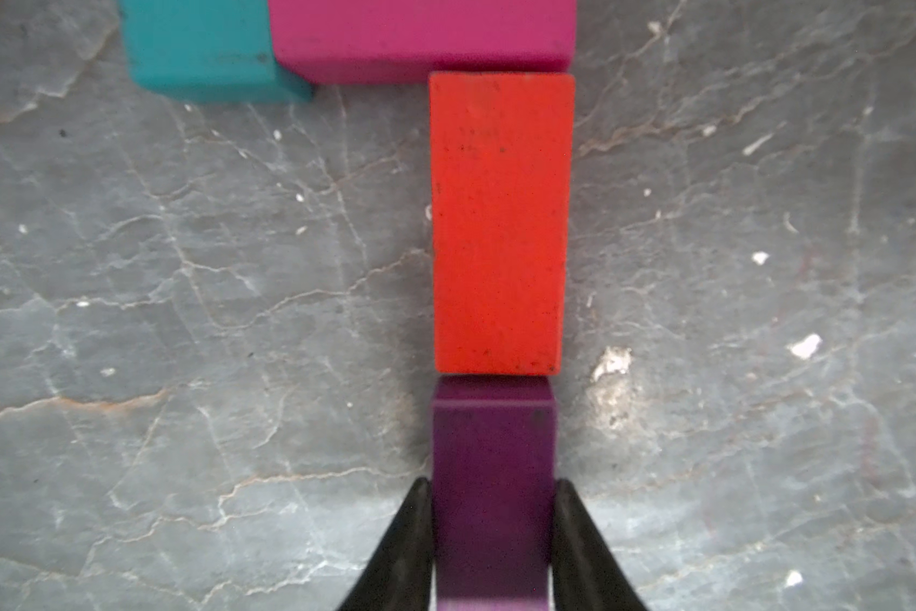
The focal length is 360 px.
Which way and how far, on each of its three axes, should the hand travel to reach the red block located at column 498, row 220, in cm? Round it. 0 centimetres to the left, 7 centimetres up and 1 centimetre forward.
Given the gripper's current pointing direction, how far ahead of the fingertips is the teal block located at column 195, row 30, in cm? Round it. 2 centimetres.
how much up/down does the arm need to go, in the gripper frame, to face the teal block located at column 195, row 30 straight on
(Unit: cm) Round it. 10 centimetres up.
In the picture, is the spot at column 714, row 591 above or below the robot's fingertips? In the picture, the spot at column 714, row 591 is below the robot's fingertips.
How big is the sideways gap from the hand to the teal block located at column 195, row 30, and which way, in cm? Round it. 6 centimetres to the left.
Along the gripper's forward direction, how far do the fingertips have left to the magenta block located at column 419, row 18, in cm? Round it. 2 centimetres.
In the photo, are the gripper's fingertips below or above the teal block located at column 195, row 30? In the photo, the gripper's fingertips are below the teal block located at column 195, row 30.
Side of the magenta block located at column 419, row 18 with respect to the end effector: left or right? Left.
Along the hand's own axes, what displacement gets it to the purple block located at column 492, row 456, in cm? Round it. 0 centimetres to the left, 2 centimetres up and 1 centimetre back.
